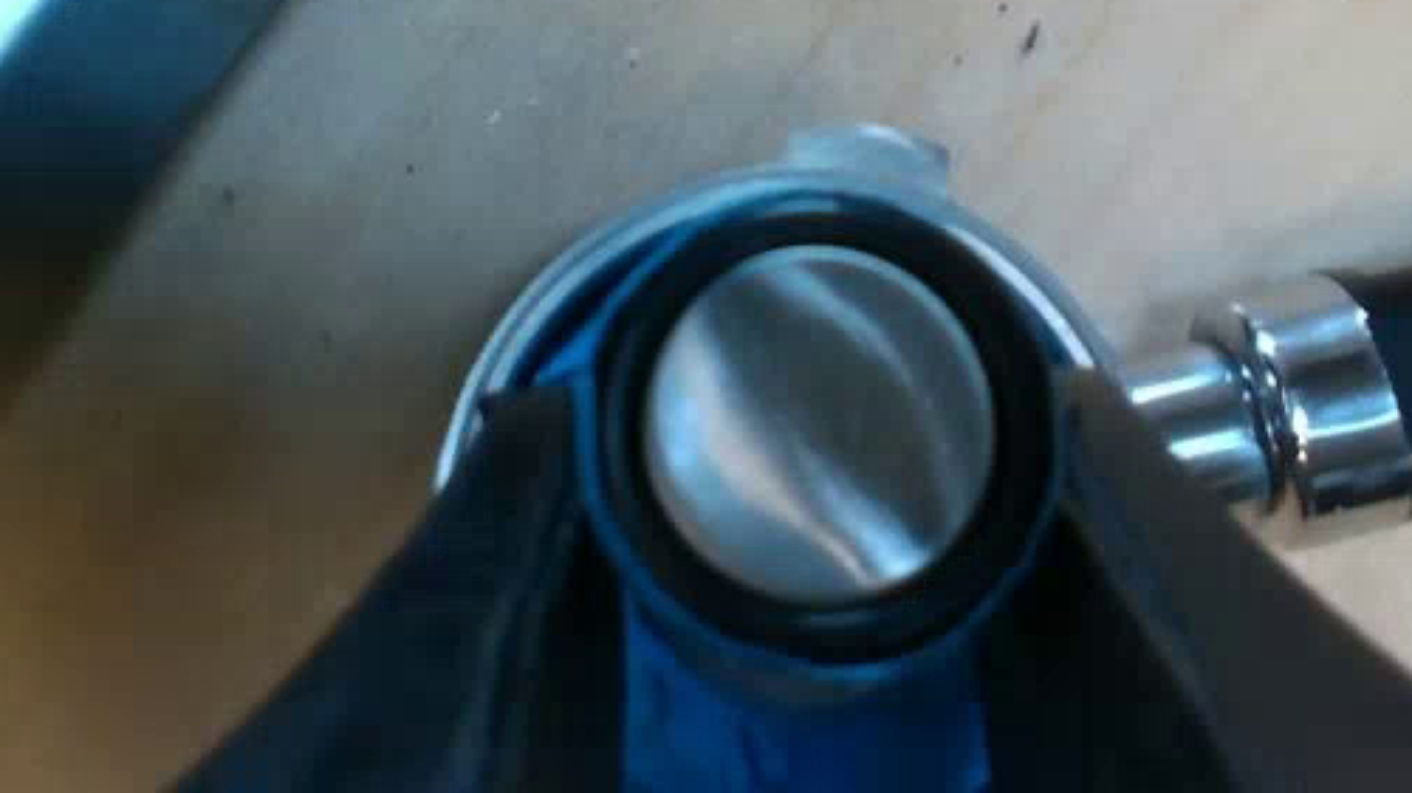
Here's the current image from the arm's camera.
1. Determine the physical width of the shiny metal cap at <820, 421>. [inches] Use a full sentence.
The shiny metal cap at <820, 421> is roughly 0.7 in across.
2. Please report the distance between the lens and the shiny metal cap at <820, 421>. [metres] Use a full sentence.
The distance between the lens and the shiny metal cap at <820, 421> is 0.089 m.
